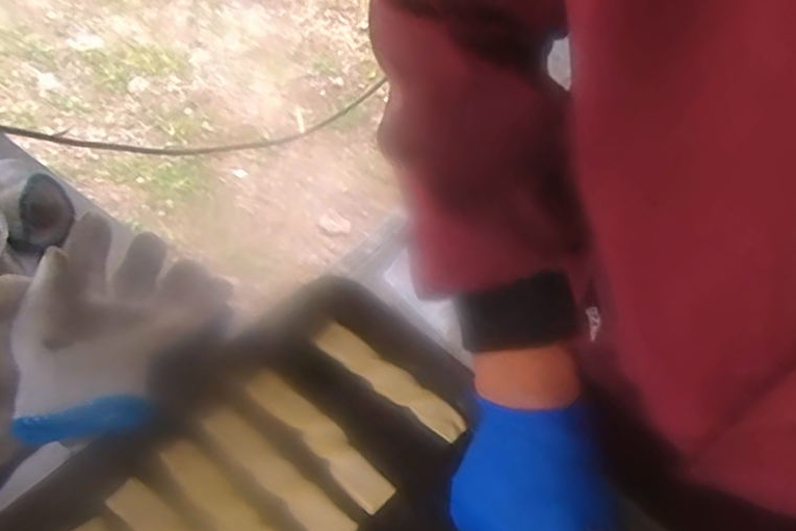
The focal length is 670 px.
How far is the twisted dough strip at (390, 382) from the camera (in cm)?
53.2
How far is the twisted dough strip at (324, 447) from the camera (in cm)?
49.8
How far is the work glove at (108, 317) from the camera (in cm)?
49.9
